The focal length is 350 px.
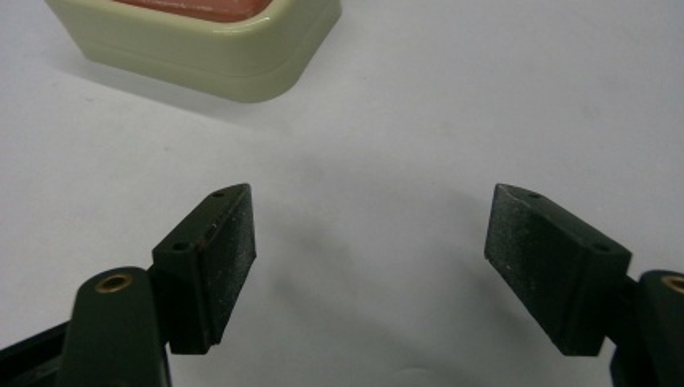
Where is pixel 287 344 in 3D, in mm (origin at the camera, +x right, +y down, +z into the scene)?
(-16, 45, 103)

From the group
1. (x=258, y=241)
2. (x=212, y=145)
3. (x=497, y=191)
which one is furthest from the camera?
(x=212, y=145)

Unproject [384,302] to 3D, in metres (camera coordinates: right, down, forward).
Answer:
(0.013, 0.033, 0.107)

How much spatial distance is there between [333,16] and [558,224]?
0.474 feet

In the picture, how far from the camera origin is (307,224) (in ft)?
0.40

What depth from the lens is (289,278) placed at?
0.370ft

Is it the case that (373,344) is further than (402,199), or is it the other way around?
(402,199)

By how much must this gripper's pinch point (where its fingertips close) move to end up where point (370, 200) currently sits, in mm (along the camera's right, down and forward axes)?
(1, -4, 12)

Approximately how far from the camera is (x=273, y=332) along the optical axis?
10.5 cm

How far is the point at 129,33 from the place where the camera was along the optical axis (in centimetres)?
14.4

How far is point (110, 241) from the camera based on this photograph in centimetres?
12.3

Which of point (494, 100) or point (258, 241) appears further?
point (494, 100)

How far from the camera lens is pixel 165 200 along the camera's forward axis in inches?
5.11

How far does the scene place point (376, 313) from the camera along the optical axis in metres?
0.11

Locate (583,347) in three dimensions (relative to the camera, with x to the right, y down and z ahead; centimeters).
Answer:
(4.8, 3.1, 6.9)

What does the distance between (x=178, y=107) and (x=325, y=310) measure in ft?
0.36

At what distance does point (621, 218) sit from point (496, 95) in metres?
0.06

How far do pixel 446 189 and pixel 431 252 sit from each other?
25 millimetres

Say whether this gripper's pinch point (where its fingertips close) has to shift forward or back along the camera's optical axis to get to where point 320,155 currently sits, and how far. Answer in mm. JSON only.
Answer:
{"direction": "forward", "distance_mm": 23}

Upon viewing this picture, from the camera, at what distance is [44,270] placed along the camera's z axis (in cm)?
11.9

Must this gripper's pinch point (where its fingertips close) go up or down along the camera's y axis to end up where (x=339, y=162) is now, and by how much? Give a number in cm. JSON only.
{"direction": "up", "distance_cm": 1.8}

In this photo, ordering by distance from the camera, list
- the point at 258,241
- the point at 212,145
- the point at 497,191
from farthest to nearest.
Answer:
the point at 212,145, the point at 258,241, the point at 497,191

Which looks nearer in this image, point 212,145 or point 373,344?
point 373,344

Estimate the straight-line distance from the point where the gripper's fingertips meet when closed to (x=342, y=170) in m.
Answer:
0.03

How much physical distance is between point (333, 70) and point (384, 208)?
74mm

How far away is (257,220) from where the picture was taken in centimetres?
12.4

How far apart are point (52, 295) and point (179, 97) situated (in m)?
0.09
